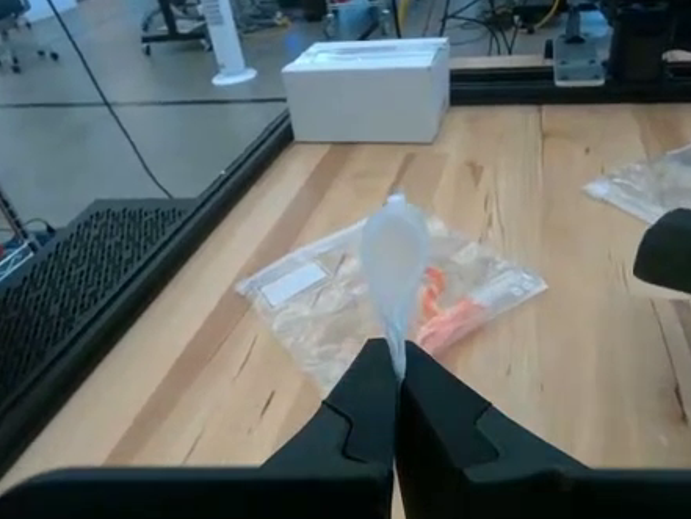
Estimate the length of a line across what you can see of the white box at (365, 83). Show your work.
Actual size ≈ 11.0 cm
Edges: (365, 41), (365, 141)
Size in the image = 141 - 41 = 100 px
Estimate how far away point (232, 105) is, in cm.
290.7
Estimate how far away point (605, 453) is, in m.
0.242
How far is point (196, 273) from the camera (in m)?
0.401
